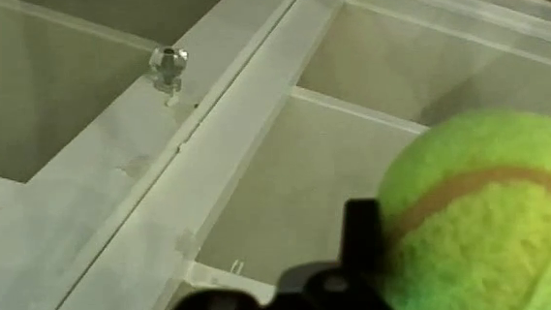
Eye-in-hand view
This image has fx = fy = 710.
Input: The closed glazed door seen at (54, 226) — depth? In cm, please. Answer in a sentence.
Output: The camera is 44.0 centimeters from the closed glazed door seen at (54, 226).
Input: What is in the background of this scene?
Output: White, worn cabinet-like doors with panels
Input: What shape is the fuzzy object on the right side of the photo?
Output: Round, like a ball
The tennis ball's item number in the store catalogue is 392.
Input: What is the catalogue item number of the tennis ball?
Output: 392
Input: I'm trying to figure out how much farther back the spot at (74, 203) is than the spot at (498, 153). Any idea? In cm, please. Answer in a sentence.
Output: It's 31.4 centimeters deeper.
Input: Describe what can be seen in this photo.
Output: A bright yellow-green tennis ball is at the right edge, next to dark gripper parts at the bottom. Behind it is white framed furniture with pane-like panels and a clear, faceted knob. The white paint looks worn in places.
